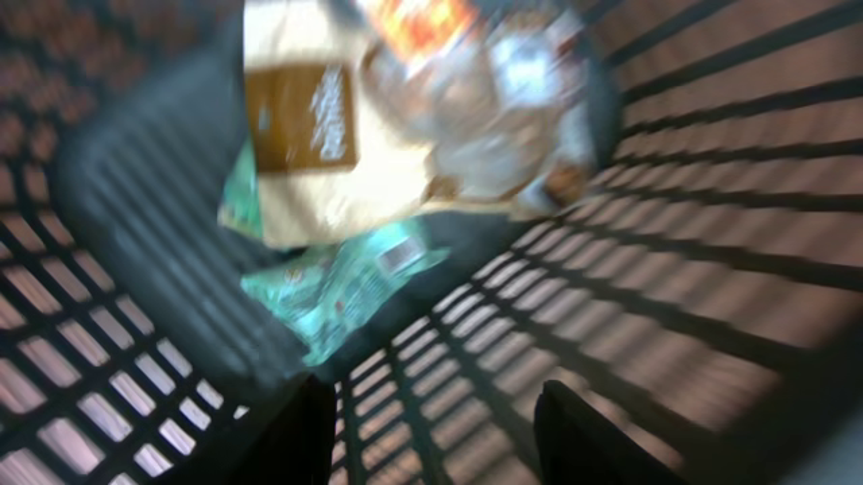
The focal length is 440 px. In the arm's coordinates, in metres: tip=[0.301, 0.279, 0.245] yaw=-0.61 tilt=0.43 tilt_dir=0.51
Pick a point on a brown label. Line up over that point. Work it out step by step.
Brown label: at (298, 93)
Where the gripper would land: (372, 273)
Offset right in the picture ≈ -0.045 m
Offset up in the picture ≈ 0.111 m
Picture right, in the arm's axes = (cos(yaw), sin(yaw)) = (cos(-0.61), sin(-0.61)) = (0.820, -0.573)
Picture up, in the arm's axes = (-sin(yaw), cos(yaw)) = (0.573, 0.820)
Move = offset right × picture right + offset up × picture up = -0.045 × (0.820, -0.573) + 0.111 × (0.573, 0.820) = (0.027, 0.117) m
New position = tip + move = (0.301, 0.279) + (0.027, 0.117) = (0.328, 0.396) m
Length of the move = √(0.027² + 0.117²) = 0.120 m
Lined up before moving (within 0.02 m)? 0.120 ≥ 0.02, so no
